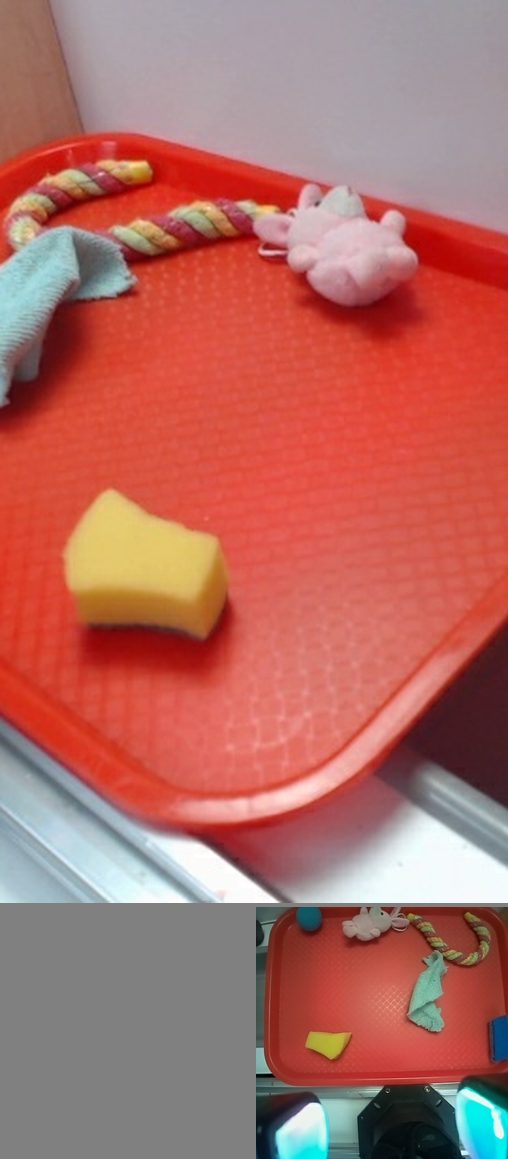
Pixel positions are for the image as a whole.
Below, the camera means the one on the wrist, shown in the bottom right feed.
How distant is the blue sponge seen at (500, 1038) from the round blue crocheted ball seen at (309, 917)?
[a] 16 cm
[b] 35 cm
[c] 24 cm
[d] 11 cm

b

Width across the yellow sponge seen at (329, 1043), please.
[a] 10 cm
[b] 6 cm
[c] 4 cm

c

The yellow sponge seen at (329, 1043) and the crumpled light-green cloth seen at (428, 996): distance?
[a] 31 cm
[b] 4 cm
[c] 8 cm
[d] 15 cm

d

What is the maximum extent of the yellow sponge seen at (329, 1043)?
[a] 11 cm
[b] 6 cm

b

